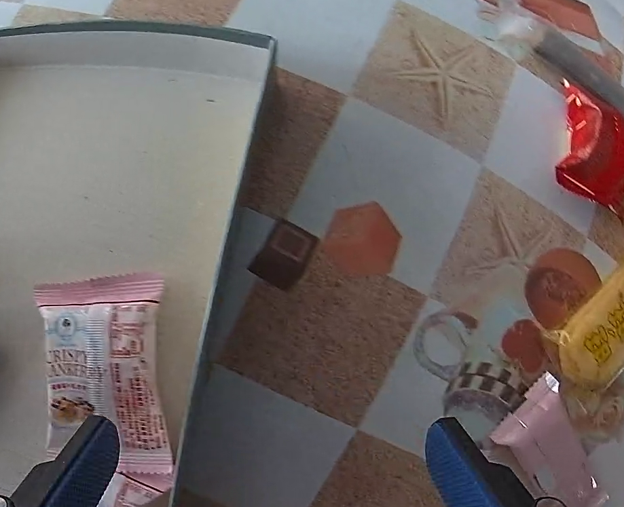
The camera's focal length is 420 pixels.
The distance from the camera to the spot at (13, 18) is 7.0 inches.
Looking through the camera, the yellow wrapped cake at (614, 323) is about 6.6 inches away.
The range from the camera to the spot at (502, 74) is 7.4 inches.
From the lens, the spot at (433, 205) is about 7.2 inches away.
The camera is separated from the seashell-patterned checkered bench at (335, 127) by 7.2 inches.
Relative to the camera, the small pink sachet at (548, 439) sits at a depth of 7.1 inches.
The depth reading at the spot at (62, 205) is 6.7 inches.
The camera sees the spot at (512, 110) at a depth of 7.3 inches.
